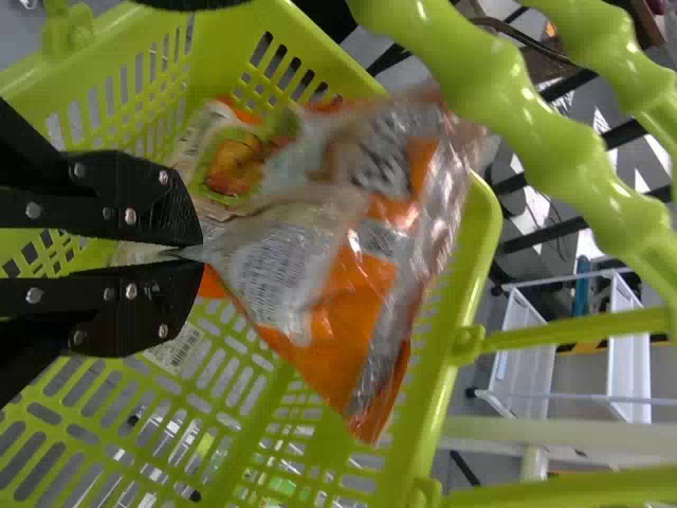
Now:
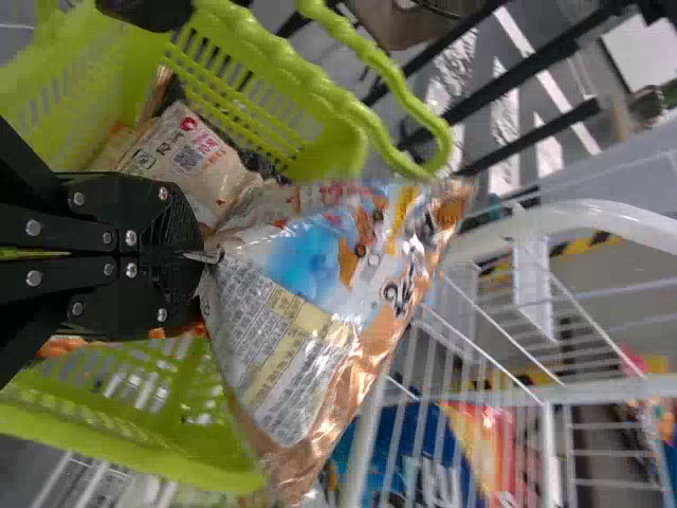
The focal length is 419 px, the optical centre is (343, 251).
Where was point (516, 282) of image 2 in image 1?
[610, 370]
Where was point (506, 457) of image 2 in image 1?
out of view
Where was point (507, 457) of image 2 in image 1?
out of view
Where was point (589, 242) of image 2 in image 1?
out of view
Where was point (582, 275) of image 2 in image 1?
out of view
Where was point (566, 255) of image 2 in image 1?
[673, 344]
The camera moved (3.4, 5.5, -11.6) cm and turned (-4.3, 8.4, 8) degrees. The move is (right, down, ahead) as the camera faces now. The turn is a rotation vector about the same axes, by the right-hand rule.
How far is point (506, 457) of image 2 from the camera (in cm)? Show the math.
Same point in image 1: out of view, so can't triangulate
Depth ≈ 39.5 cm
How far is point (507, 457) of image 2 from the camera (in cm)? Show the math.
Same point in image 1: out of view, so can't triangulate
Depth ≈ 39.6 cm
